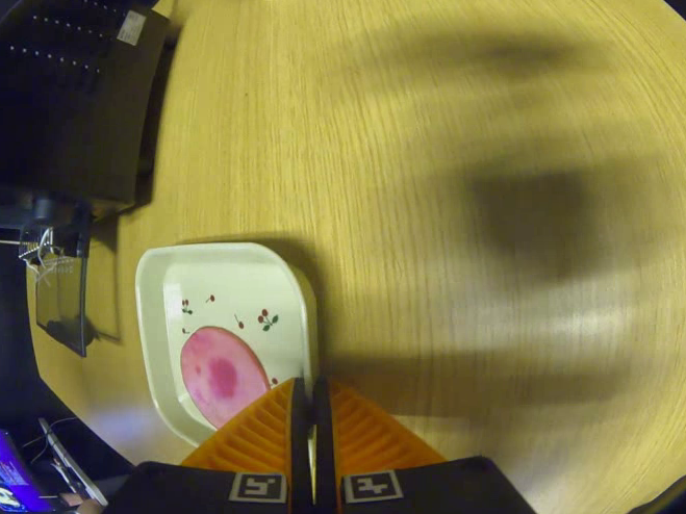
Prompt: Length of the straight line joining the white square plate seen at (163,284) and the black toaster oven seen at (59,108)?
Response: About 17.2 cm

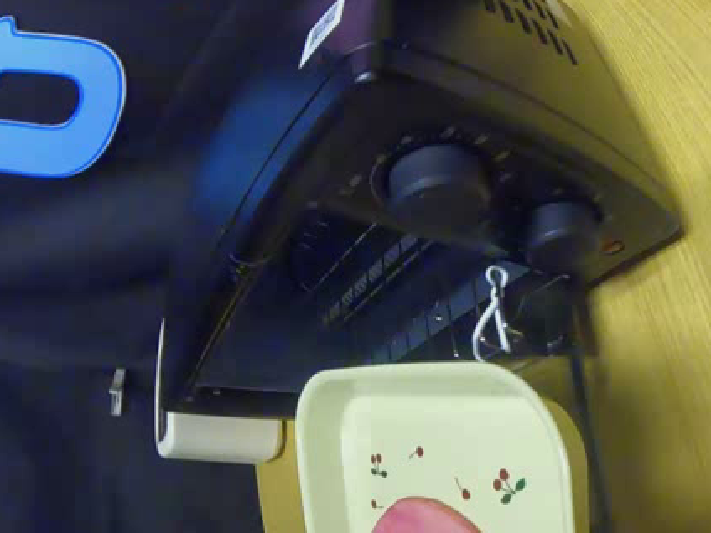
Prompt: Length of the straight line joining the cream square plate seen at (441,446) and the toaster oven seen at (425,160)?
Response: About 11.4 cm

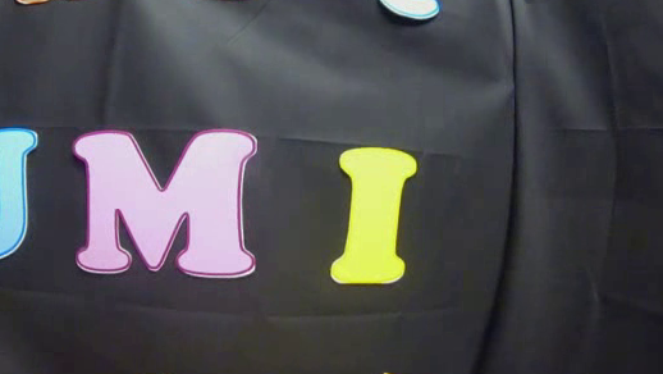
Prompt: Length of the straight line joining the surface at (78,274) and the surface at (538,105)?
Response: About 109.6 cm

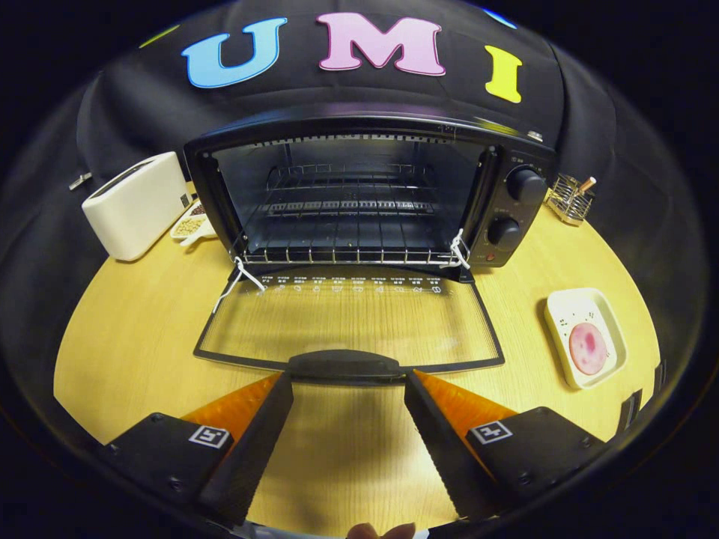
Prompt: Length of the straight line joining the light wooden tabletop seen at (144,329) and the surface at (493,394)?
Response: About 43.0 cm

